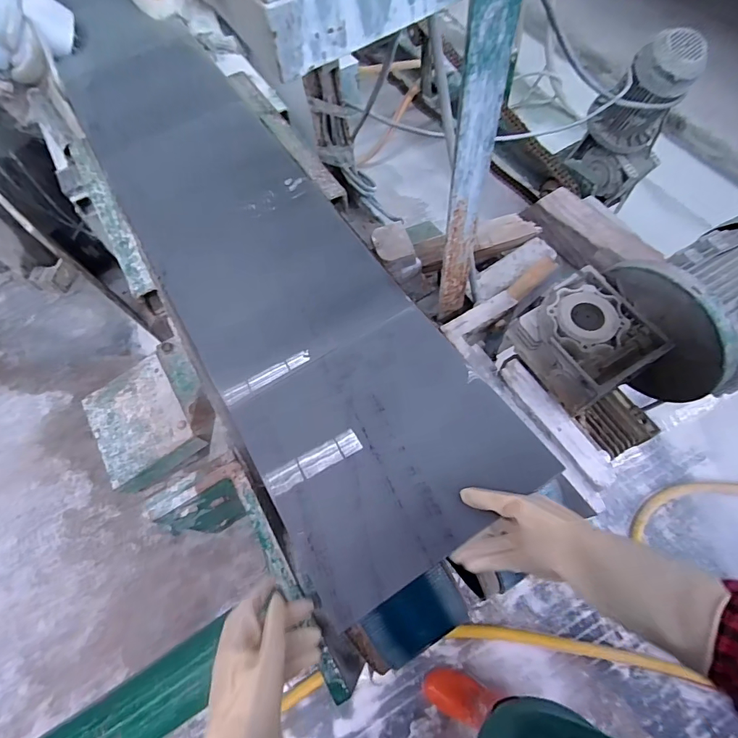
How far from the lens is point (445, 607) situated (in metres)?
0.515

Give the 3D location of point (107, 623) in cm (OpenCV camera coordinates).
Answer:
(-71.9, 70.0, 117.3)

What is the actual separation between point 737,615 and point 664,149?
187.4cm

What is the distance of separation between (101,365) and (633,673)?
5.904 ft

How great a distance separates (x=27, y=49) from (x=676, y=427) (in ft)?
6.222

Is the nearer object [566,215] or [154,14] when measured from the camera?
[566,215]

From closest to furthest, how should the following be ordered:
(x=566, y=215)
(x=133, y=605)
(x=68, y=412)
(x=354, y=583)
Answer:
1. (x=354, y=583)
2. (x=566, y=215)
3. (x=133, y=605)
4. (x=68, y=412)

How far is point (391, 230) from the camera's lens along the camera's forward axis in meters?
0.806

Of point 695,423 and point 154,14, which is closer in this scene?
point 154,14

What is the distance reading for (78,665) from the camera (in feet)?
3.706

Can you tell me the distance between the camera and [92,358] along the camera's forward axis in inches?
58.55

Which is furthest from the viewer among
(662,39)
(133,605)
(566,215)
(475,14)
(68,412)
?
(68,412)

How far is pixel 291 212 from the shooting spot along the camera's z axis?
2.399ft

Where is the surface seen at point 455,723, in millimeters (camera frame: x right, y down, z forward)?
(205, 840, 1008)

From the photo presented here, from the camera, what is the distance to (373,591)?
0.449 metres

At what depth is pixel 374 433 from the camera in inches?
21.18

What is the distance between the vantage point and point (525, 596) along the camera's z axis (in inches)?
44.01

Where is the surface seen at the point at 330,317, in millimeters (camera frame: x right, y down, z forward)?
(-58, -77, 637)

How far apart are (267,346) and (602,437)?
19.68 inches

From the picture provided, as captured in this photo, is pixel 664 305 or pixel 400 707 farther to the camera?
pixel 400 707

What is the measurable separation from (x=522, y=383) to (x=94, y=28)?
4.159 ft

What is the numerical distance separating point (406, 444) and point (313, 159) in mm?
579

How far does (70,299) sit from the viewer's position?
5.277 ft
